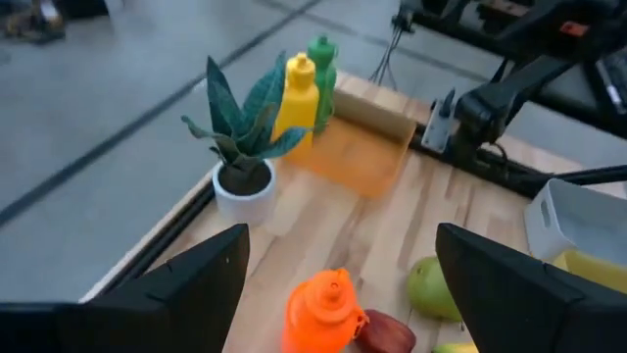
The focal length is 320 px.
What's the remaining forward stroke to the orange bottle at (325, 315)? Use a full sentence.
Along where the gripper points, the separation between its tips and the orange bottle at (325, 315) is 4.6 in.
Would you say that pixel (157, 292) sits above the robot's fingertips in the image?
No.
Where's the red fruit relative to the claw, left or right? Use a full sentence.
In this image, the red fruit sits on the gripper's right.
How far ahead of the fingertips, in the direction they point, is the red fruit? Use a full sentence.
Along the gripper's pointing direction, the red fruit lies ahead of the fingertips by 7.8 in.
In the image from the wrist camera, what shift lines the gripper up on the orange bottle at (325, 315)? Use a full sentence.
To point right at the orange bottle at (325, 315), I need to shift 0.1 in to the left and 5.7 in down.
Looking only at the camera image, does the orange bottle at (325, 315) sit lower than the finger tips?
Yes.
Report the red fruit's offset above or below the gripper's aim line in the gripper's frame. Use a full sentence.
In the eye-in-hand camera, the up/down gap between the gripper's aim and the red fruit is 10.0 in down.
